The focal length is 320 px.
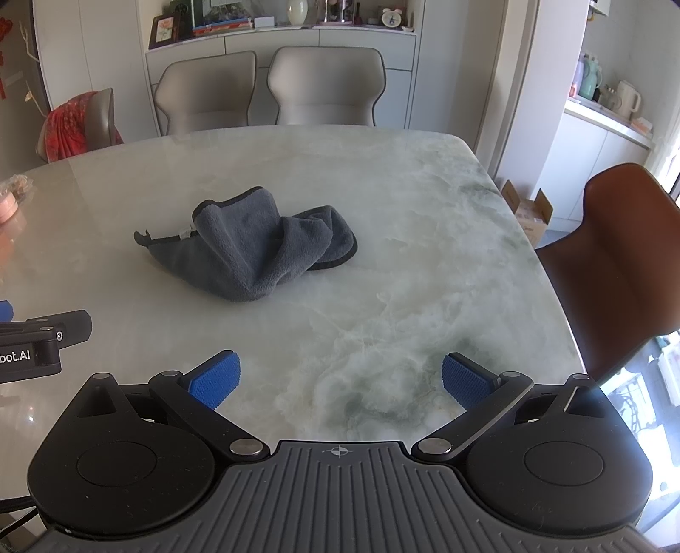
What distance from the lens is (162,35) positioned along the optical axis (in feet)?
3.107

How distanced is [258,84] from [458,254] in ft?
3.850

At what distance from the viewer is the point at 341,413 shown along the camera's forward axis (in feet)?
0.872

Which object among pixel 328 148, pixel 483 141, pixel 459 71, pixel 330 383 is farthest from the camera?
pixel 483 141

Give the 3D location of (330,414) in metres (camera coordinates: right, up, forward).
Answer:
(-0.010, -0.118, 0.265)

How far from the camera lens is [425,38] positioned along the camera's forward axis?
1002 mm

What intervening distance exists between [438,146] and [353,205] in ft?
1.019

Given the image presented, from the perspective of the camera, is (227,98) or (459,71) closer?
(227,98)

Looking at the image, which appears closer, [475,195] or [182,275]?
[182,275]

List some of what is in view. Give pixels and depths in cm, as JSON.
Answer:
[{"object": "towel", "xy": [259, 250], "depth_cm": 35.2}]

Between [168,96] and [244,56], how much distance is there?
1.105 ft

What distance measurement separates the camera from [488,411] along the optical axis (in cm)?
6.8

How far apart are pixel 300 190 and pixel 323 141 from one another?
19.6 cm

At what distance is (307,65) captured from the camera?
3.194 ft

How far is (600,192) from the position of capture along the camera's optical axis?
0.574m

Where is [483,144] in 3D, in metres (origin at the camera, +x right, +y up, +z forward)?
(0.672, 0.642, 1.304)

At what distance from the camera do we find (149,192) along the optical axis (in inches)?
19.43

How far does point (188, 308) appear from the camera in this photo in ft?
1.098
